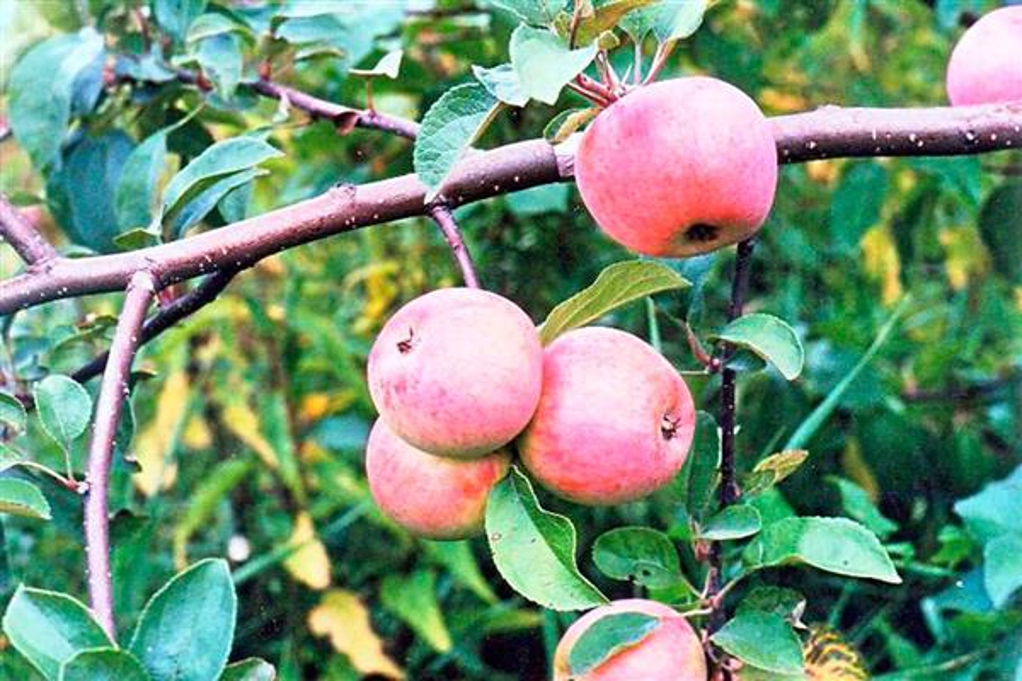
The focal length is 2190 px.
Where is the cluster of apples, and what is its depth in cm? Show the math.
Pixel: (510, 404)
Edge pixels: (377, 407), (694, 414)
Span in the image = sqrt((694 - 377)^2 + (414 - 407)^2) = 317 px
Real span: about 11.4 cm
Distance from the camera = focal length * real span / span in the image = 2190 * 11.4 / 317 = 78.8 cm
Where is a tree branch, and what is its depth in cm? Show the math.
Pixel: (106, 448)
Edge pixels: (99, 622), (133, 274)
Span in the image = sqrt((133 - 99)^2 + (622 - 274)^2) = 350 px
Real span: about 12.3 cm
Distance from the camera = focal length * real span / span in the image = 2190 * 12.3 / 350 = 77.0 cm
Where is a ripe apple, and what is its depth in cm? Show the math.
Pixel: (678, 167)
Edge pixels: (578, 183), (775, 154)
Span in the image = sqrt((775 - 578)^2 + (183 - 154)^2) = 199 px
Real span: about 7.0 cm
Distance from the camera = focal length * real span / span in the image = 2190 * 7.0 / 199 = 77.0 cm
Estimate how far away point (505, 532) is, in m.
0.770
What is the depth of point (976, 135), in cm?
84.8
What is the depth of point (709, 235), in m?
0.785
